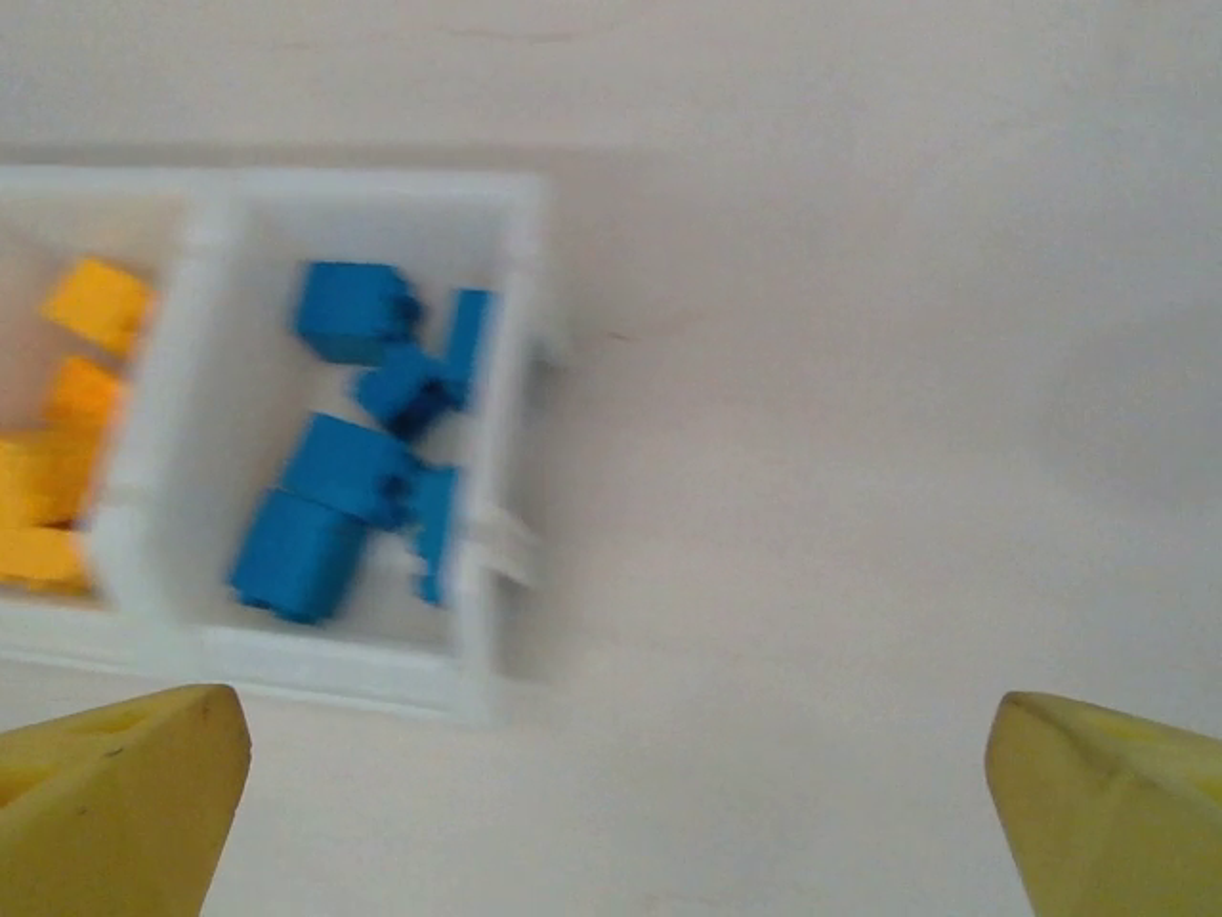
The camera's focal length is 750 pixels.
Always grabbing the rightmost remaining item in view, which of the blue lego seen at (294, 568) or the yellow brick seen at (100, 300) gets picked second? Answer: The yellow brick
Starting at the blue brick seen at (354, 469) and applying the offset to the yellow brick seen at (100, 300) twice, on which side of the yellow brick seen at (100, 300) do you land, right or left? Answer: Left
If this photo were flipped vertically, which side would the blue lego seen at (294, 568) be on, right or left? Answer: Left
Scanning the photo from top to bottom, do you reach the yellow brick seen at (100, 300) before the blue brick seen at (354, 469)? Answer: Yes
